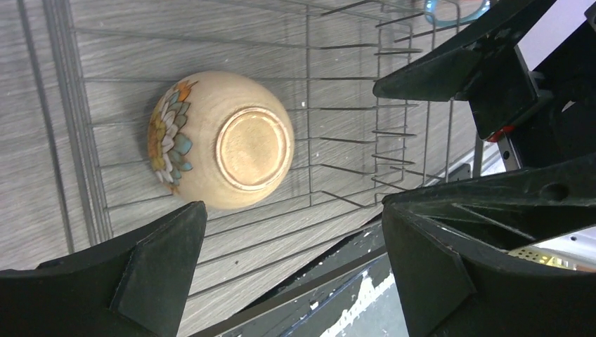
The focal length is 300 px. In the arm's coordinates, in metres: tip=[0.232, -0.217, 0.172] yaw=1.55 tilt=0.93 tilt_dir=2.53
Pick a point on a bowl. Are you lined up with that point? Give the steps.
Bowl: at (232, 140)
Spot straight below the gripper: (230, 183)
Offset right in the picture ≈ 0.001 m
Offset up in the picture ≈ 0.029 m
Picture right, in the arm's axes = (cos(yaw), sin(yaw)) = (cos(1.55), sin(1.55)) = (0.021, 1.000)
Picture up, in the arm's axes = (-sin(yaw), cos(yaw)) = (-1.000, 0.021)
Move = offset right × picture right + offset up × picture up = 0.001 × (0.021, 1.000) + 0.029 × (-1.000, 0.021) = (-0.029, 0.002) m
Target = tip + move = (0.232, -0.217) + (-0.029, 0.002) = (0.203, -0.215) m
Distance to move = √((-0.029)² + 0.002²) = 0.029 m
Lined up (within 0.02 m)? 0.029 ≥ 0.02, so no
